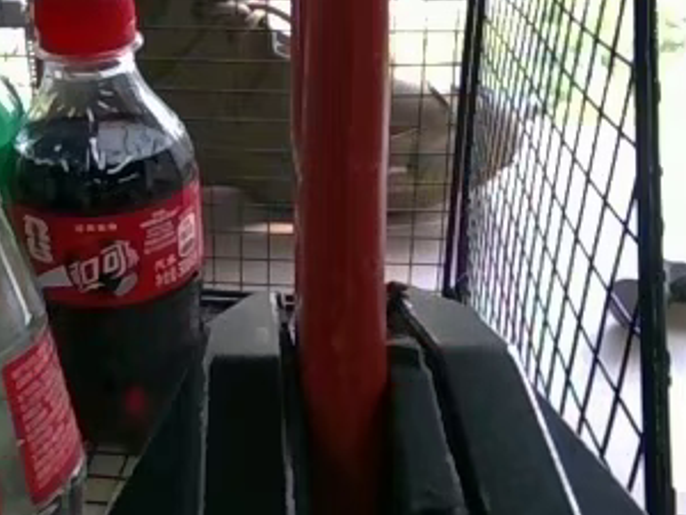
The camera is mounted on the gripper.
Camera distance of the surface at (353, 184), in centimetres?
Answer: 6.9 centimetres
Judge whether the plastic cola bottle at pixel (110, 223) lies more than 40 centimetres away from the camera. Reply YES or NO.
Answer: NO
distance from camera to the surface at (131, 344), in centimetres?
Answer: 29.1 centimetres
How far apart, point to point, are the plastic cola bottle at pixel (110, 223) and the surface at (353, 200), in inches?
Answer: 8.5 inches
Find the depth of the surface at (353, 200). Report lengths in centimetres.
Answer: 6.9 centimetres
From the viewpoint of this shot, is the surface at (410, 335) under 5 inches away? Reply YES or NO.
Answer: YES
